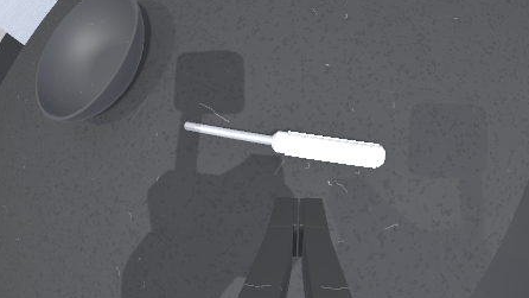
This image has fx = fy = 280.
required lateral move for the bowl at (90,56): left
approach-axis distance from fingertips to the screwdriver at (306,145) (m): 0.073
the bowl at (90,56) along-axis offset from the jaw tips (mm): 153
